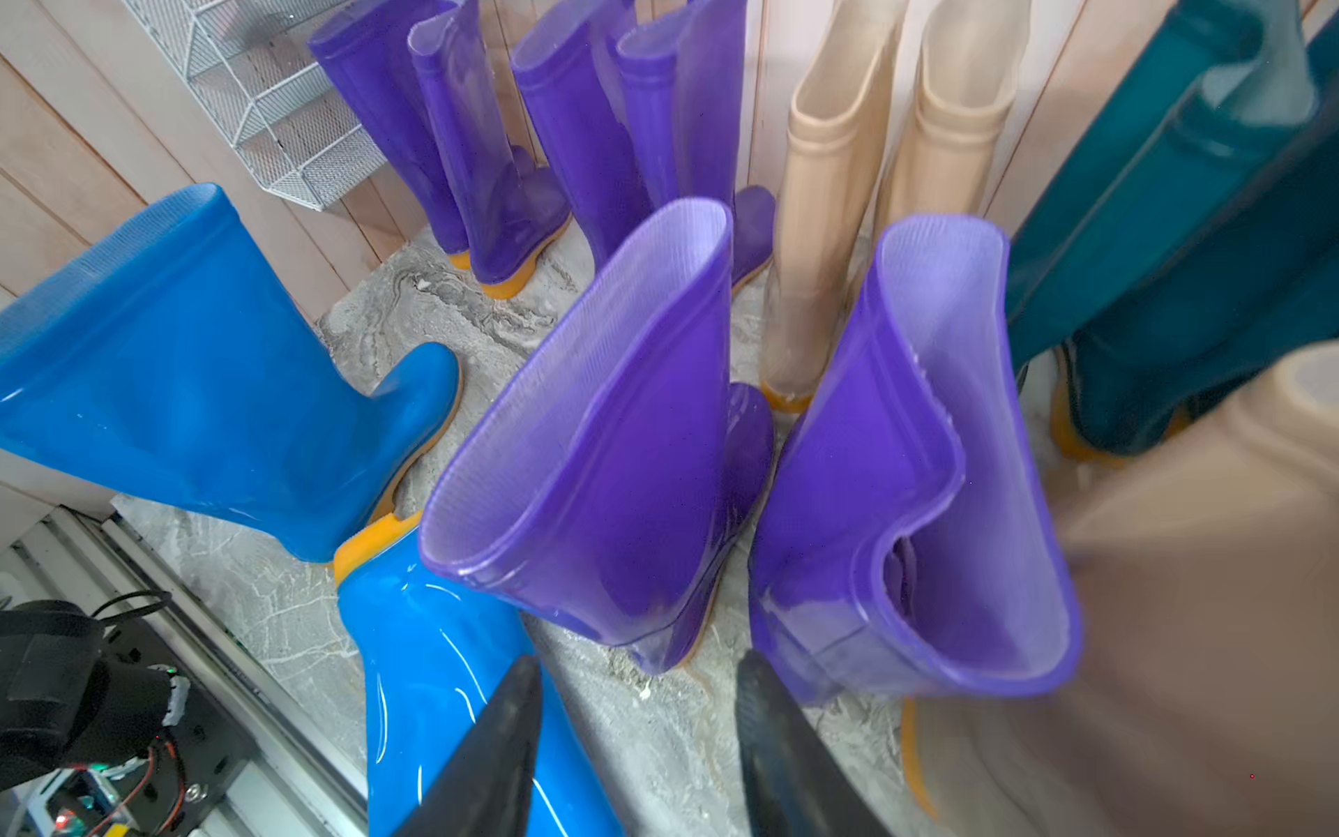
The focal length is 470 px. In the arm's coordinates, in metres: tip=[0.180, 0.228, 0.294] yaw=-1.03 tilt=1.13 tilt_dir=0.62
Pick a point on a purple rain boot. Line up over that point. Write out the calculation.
Purple rain boot: at (602, 483)
Going straight down, the gripper lands at: (712, 767)
Gap right in the picture ≈ -0.022 m
Gap up in the picture ≈ 0.064 m
Picture right, in the arm's axes = (cos(yaw), sin(yaw)) = (cos(-1.03), sin(-1.03)) = (0.515, -0.857)
Picture up, in the arm's axes = (-sin(yaw), cos(yaw)) = (0.857, 0.515)
Move = gap right * picture right + gap up * picture up = -0.022 * (0.515, -0.857) + 0.064 * (0.857, 0.515) = (0.044, 0.052) m
New position = tip + move = (0.180, 0.228) + (0.044, 0.052) = (0.224, 0.280) m
Length of the move = sqrt(0.044^2 + 0.052^2) = 0.068 m
Lined up before the move (within 0.02 m)? 0.068 >= 0.02, so no
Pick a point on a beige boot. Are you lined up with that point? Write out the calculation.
Beige boot: at (844, 94)
Going straight down, the gripper lands at: (712, 767)
Gap right in the picture ≈ 0.112 m
Gap up in the picture ≈ 0.282 m
Picture right, in the arm's axes = (cos(yaw), sin(yaw)) = (cos(-1.03), sin(-1.03)) = (0.515, -0.857)
Picture up, in the arm's axes = (-sin(yaw), cos(yaw)) = (0.857, 0.515)
Move = gap right * picture right + gap up * picture up = 0.112 * (0.515, -0.857) + 0.282 * (0.857, 0.515) = (0.299, 0.049) m
New position = tip + move = (0.180, 0.228) + (0.299, 0.049) = (0.479, 0.277) m
Length of the move = sqrt(0.299^2 + 0.049^2) = 0.303 m
Lined up (within 0.02 m)? 0.303 >= 0.02, so no
